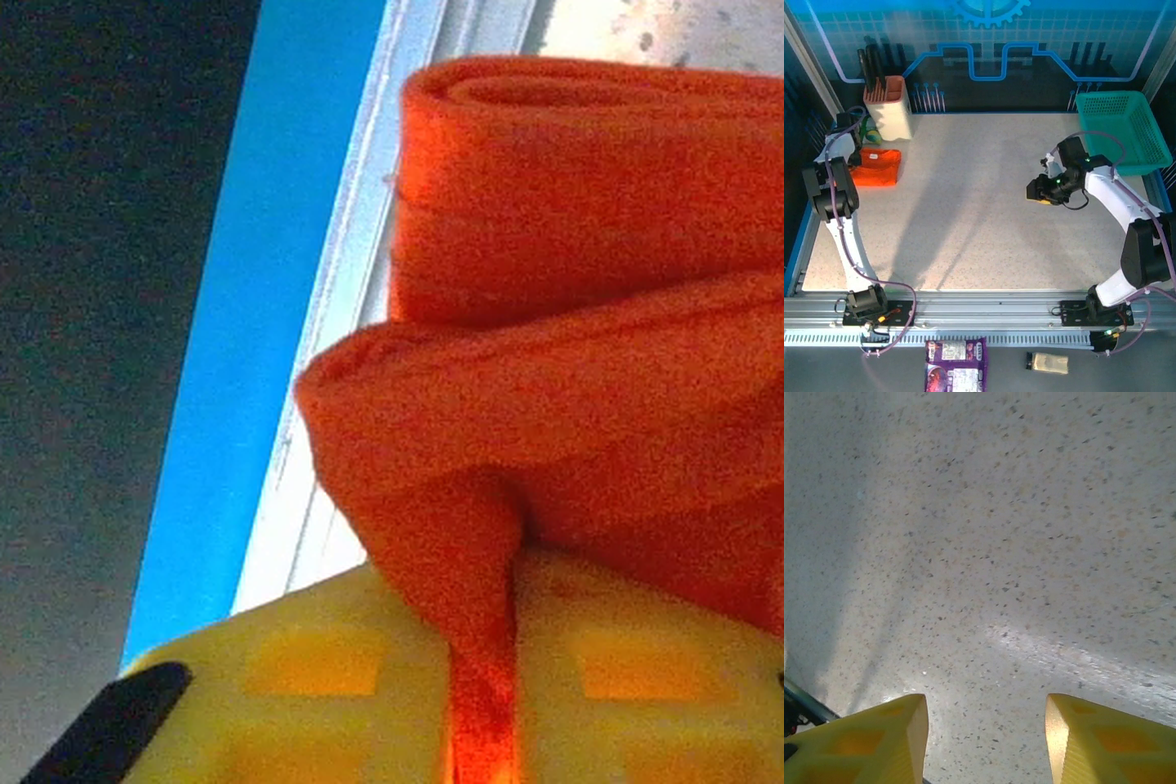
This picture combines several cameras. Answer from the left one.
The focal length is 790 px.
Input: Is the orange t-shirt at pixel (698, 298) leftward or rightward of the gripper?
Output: right
